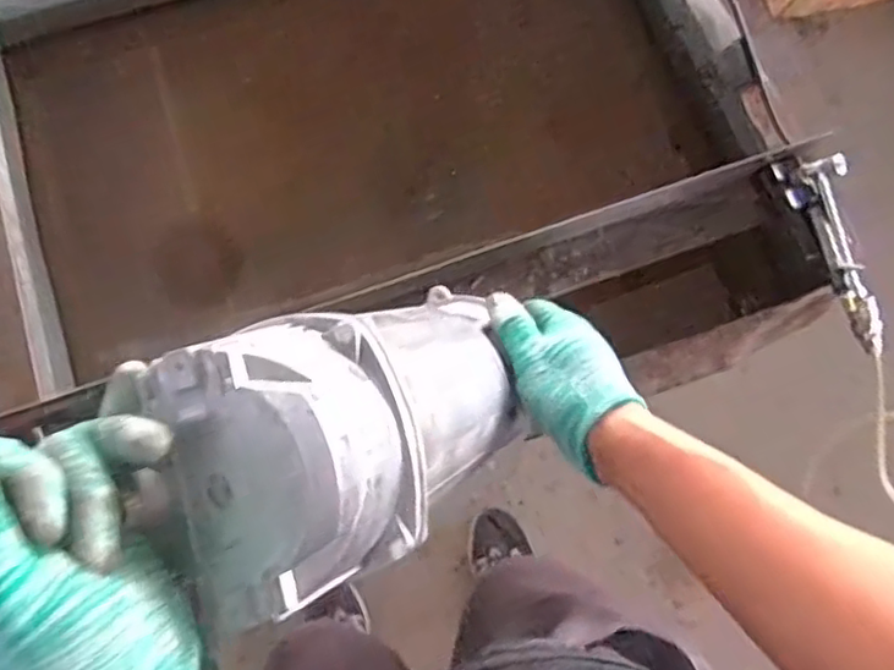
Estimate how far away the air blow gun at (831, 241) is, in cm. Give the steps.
Opposite edges: (781, 157), (882, 354)
True span ≈ 19.4 cm
Span in pixels = √((882 - 781)² + (354 - 157)²) = 221 px
Focal length ≈ 750 px
Depth = focal length · true span / span in pixels = 750 · 19.4 / 221 = 65.8 cm
